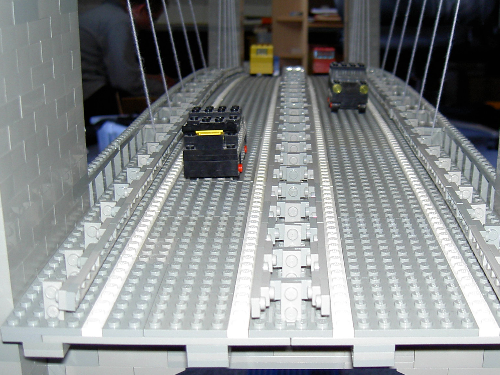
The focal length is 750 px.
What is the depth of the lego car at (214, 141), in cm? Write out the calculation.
Opposite edges: (211, 105), (211, 177)
True size: about 4.5 cm
Size in pixels = 177 - 105 = 72 px
Distance = focal length * true size / size in pixels = 750 * 4.5 / 72 = 46.9 cm
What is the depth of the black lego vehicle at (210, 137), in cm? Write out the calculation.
Opposite edges: (211, 105), (211, 177)
True size: about 4.5 cm
Size in pixels = 177 - 105 = 72 px
Distance = focal length * true size / size in pixels = 750 * 4.5 / 72 = 46.9 cm
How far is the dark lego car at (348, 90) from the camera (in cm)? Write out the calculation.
Opposite edges: (348, 62), (348, 109)
True size: about 4.4 cm
Size in pixels = 109 - 62 = 47 px
Distance = focal length * true size / size in pixels = 750 * 4.4 / 47 = 70.2 cm
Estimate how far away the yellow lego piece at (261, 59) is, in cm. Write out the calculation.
Opposite edges: (261, 44), (261, 74)
True size: about 4.3 cm
Size in pixels = 74 - 44 = 30 px
Distance = focal length * true size / size in pixels = 750 * 4.3 / 30 = 107.5 cm
